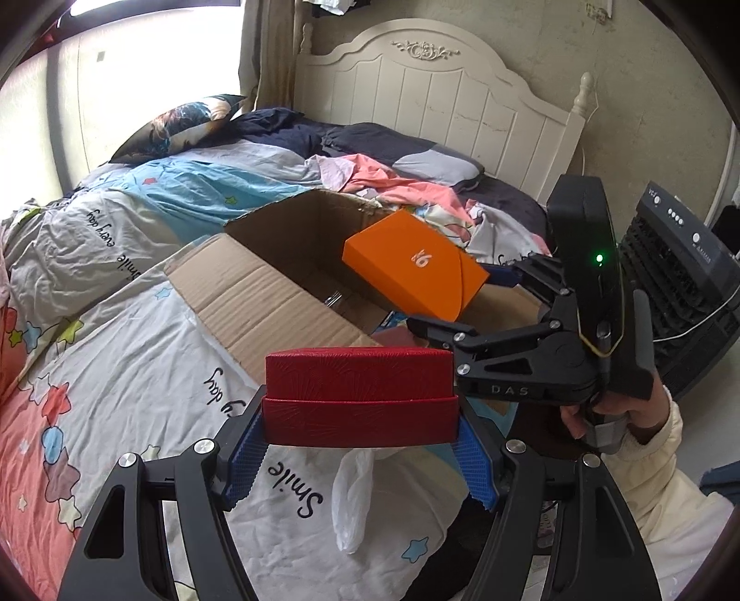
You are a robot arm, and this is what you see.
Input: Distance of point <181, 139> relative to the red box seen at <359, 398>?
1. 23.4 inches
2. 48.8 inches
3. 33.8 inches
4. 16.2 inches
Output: 3
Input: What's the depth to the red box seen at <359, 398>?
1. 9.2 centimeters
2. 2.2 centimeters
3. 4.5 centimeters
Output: 1
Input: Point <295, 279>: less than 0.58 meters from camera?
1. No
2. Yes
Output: 2
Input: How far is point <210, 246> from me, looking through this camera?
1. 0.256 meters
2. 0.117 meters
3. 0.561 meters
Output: 1
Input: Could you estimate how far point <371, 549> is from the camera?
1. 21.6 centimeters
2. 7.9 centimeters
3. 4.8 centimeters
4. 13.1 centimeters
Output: 1
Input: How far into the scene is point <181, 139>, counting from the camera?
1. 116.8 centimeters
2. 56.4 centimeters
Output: 2
